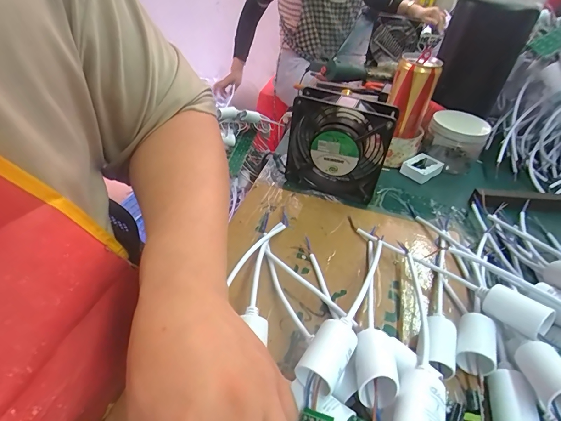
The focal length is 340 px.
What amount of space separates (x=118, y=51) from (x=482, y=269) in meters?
0.381

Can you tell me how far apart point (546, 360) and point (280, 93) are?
1241 millimetres

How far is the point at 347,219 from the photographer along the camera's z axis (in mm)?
411

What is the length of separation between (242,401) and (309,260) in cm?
19.6

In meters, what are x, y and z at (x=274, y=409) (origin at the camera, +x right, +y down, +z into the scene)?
(-0.003, 0.107, 0.183)

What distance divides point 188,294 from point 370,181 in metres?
0.290

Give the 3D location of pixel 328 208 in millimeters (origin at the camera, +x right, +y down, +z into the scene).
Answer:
(62, -2, 429)

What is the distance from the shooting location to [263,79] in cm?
183.5

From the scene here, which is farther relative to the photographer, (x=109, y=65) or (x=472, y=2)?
(x=472, y=2)

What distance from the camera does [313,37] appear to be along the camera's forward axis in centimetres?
121.6

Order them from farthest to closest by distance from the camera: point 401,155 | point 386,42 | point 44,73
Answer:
point 386,42, point 401,155, point 44,73

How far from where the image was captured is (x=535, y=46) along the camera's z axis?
50.6cm

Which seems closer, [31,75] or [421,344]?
[31,75]

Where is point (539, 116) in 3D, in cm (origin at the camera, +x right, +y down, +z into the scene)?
(41.7, -15.2, 54.4)

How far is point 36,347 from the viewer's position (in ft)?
0.597

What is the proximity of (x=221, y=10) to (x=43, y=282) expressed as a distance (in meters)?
1.922

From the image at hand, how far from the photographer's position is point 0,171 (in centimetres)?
17.2

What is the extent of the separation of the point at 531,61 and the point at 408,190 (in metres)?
0.328

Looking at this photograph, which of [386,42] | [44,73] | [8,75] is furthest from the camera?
[386,42]

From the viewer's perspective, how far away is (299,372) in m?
0.223

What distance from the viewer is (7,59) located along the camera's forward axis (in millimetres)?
174

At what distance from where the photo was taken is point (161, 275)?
21.8 cm
